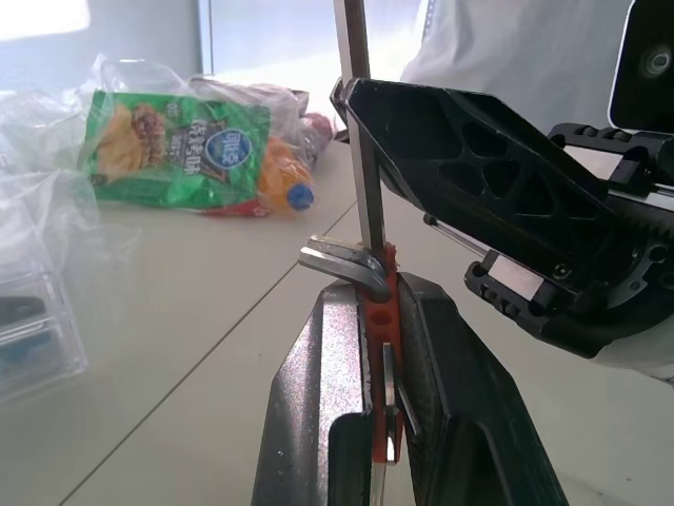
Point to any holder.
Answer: (390, 283)
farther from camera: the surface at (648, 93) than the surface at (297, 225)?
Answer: No
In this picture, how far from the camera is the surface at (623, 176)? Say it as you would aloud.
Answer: Ten centimetres
